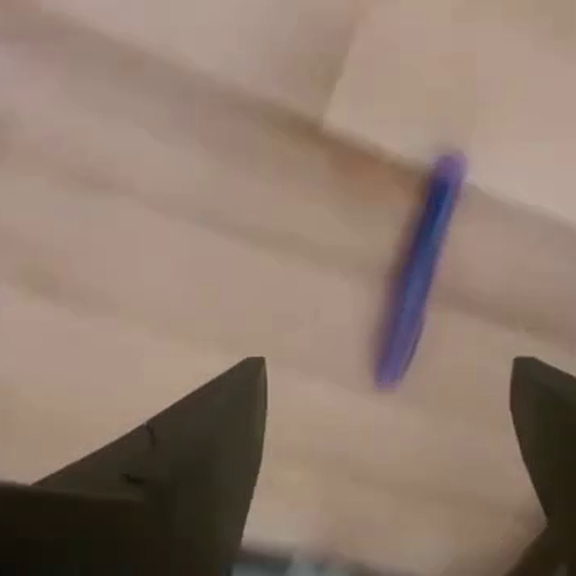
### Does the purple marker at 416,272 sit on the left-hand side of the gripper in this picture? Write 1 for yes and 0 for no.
0

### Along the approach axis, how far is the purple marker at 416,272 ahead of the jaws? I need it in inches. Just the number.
3.4

